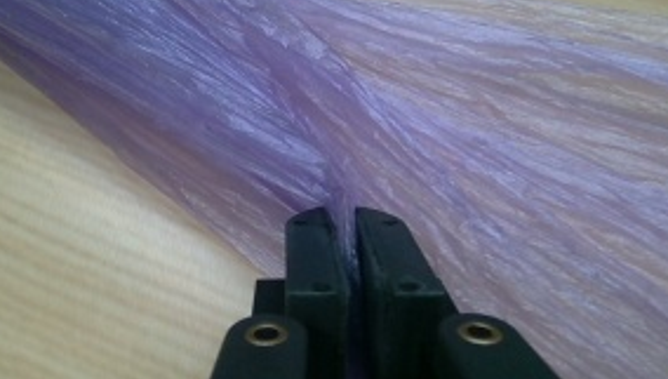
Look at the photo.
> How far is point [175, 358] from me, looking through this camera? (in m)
0.103 m.
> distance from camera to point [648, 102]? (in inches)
5.8 in.
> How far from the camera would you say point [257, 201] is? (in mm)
107 mm.
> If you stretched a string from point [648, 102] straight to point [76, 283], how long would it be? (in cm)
15.5 cm.
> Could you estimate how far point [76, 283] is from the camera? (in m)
0.111 m.
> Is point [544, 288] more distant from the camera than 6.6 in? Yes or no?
No.
